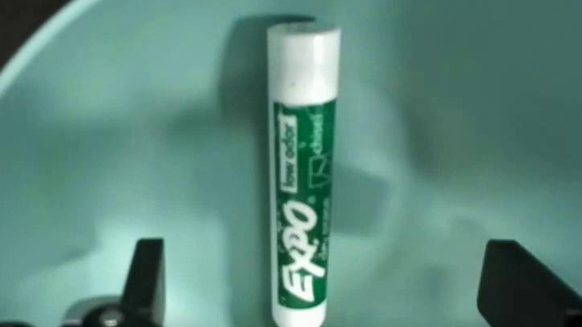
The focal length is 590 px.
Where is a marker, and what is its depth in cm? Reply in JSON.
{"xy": [304, 43], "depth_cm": 14.4}
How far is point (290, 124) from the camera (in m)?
0.155
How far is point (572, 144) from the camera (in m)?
0.152
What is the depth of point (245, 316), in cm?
20.4
